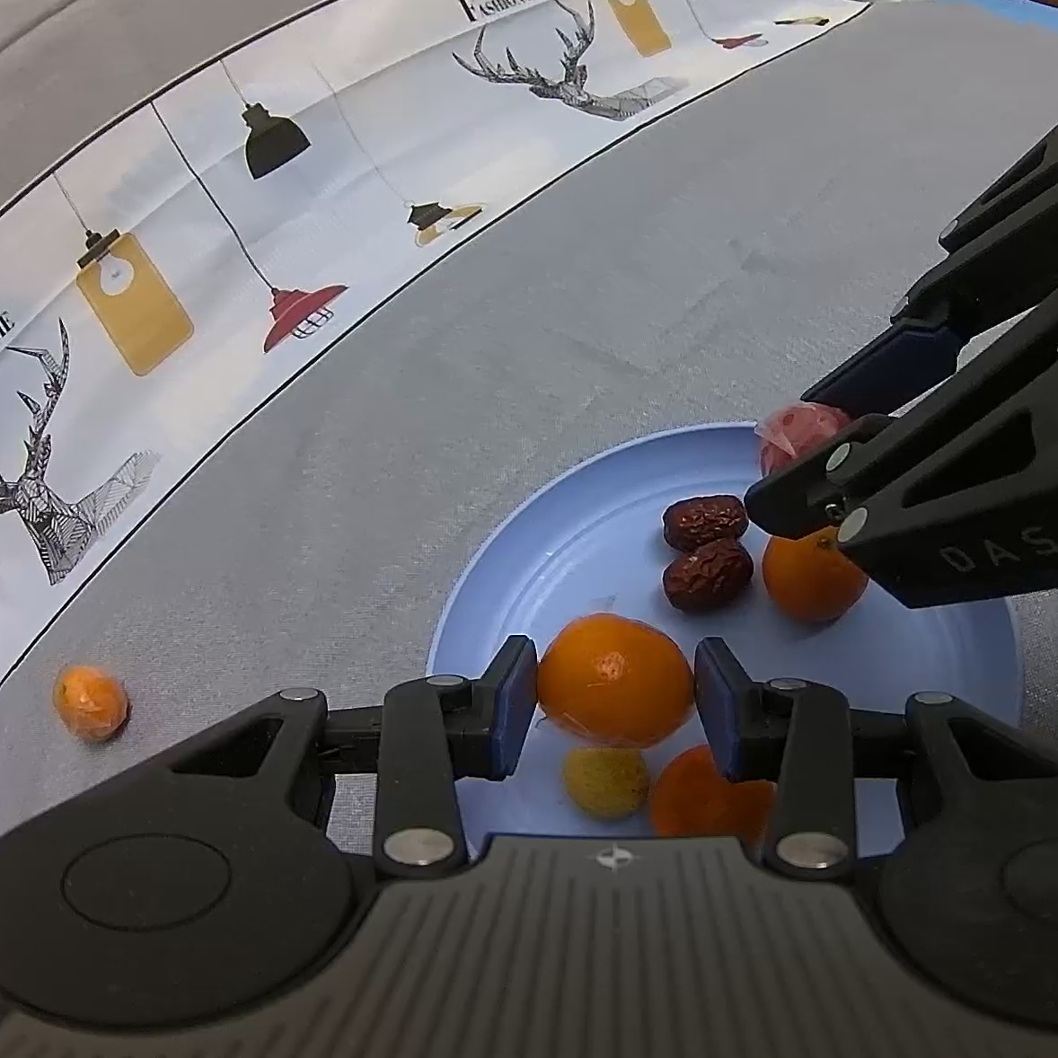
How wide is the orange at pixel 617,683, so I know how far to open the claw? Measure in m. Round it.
My estimate is 0.04 metres.
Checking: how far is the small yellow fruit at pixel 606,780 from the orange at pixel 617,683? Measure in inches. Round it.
About 3 inches, straight-line.
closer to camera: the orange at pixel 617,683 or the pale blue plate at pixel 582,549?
The orange is nearer.
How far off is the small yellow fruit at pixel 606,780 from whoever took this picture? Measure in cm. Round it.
Around 19 centimetres.
